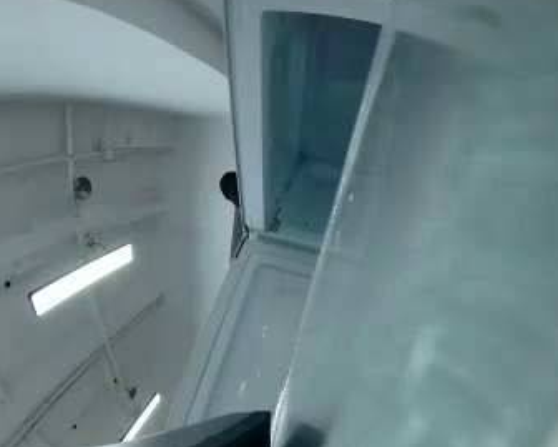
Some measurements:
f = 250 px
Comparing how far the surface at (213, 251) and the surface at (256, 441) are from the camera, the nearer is the surface at (256, 441).
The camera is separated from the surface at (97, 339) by 2.78 m.
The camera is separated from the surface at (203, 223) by 3.70 m.
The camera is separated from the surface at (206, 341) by 0.29 m.
